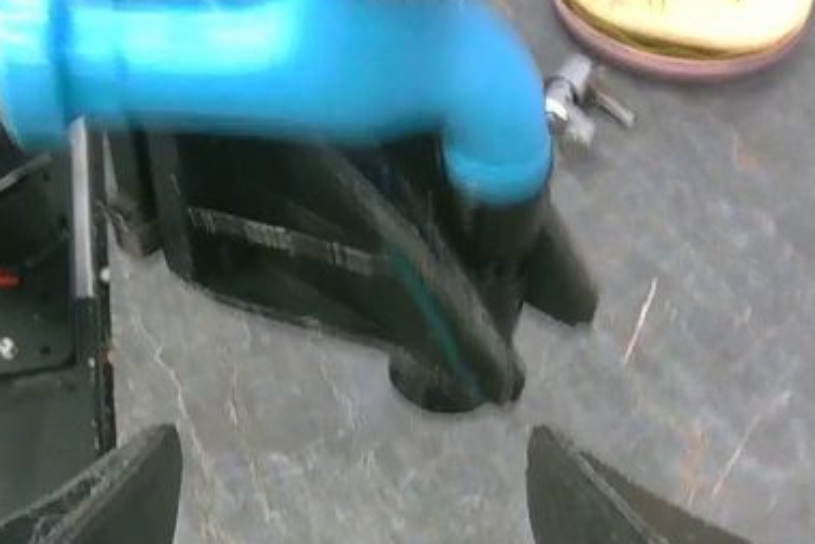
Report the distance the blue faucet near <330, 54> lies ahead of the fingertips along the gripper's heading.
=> Around 3.8 cm
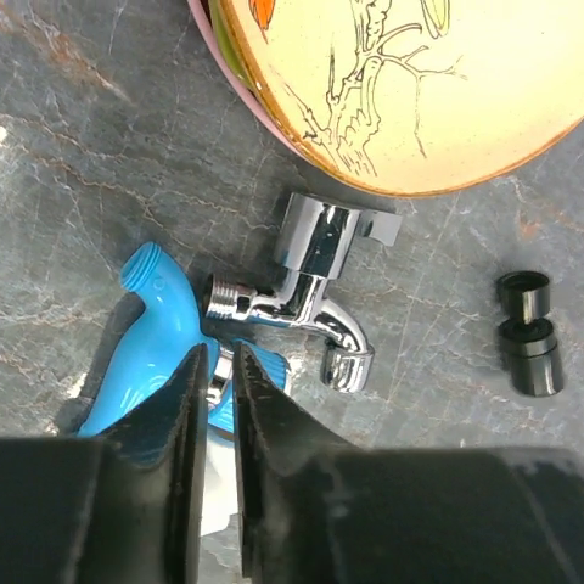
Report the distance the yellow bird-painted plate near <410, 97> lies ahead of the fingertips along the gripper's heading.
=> Around 7.9 cm
